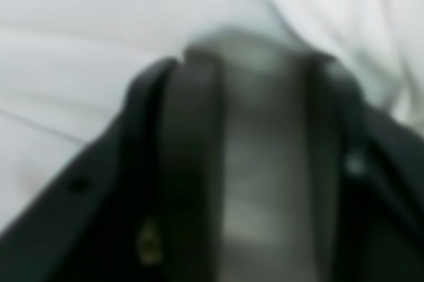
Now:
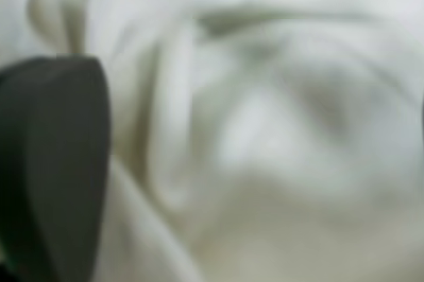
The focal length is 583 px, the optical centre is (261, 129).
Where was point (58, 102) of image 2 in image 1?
on the gripper
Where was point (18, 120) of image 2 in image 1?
on the gripper
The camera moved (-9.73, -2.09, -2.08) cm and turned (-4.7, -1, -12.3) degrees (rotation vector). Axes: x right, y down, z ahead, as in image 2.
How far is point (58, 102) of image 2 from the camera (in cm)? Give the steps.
In image 1: it moves with the camera, so can't triangulate
Depth ≈ 8.8 cm
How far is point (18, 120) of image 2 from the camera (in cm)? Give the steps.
In image 1: it moves with the camera, so can't triangulate
Depth ≈ 7.7 cm
